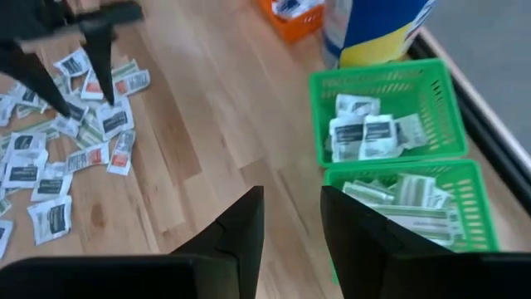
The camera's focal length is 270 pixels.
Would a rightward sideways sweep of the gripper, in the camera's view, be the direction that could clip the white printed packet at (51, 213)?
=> no
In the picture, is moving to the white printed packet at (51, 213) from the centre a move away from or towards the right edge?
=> away from
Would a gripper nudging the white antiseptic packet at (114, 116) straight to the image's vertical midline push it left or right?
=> right
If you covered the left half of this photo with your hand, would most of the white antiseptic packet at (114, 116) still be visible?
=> no
